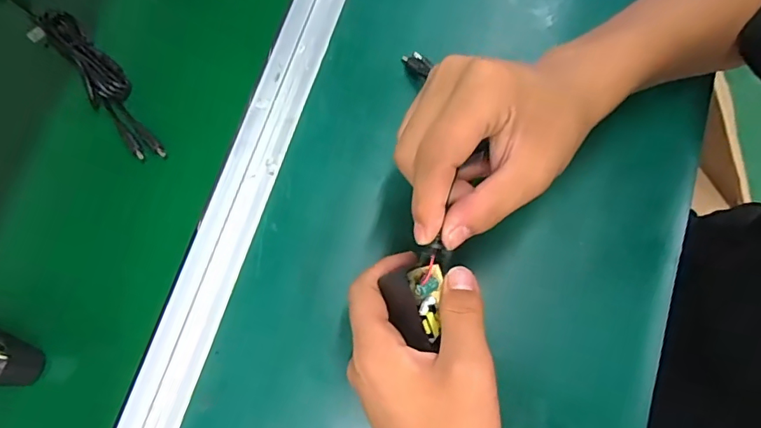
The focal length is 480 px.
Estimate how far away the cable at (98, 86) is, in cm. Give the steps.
Opposite edges: (42, 13), (166, 156)
Real span ≈ 14.9 cm
Span in pixels = √((166 − 42)² + (156 − 13)²) = 189 px
Distance = focal length × real span ÷ span in pixels = 480 × 14.9 ÷ 189 = 37.8 cm
